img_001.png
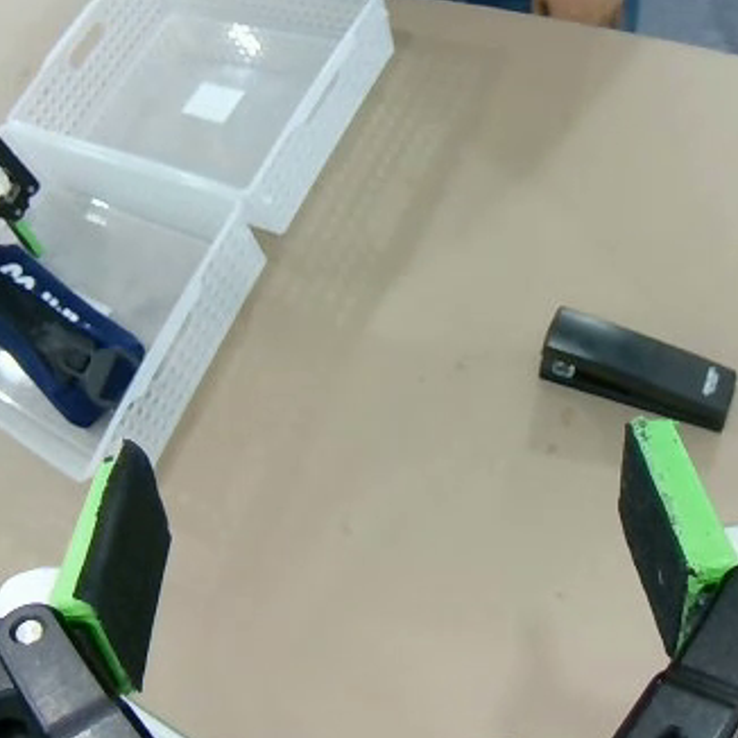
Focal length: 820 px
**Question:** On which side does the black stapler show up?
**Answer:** right

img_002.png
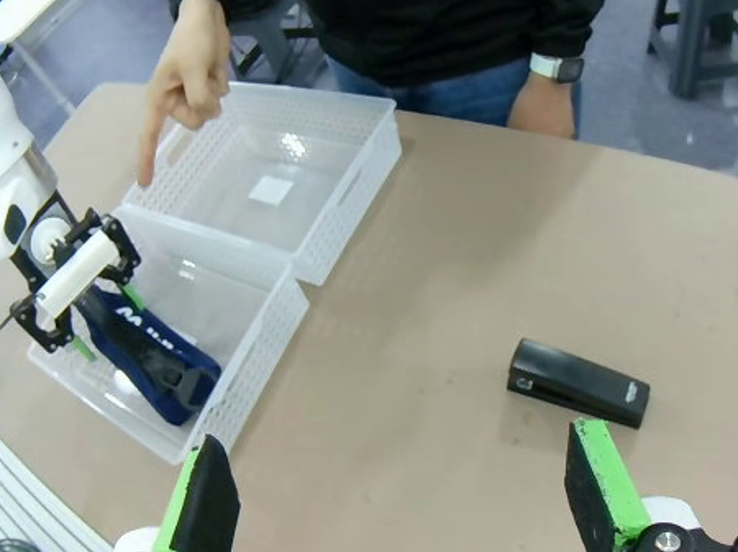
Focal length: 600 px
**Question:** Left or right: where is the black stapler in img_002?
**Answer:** right

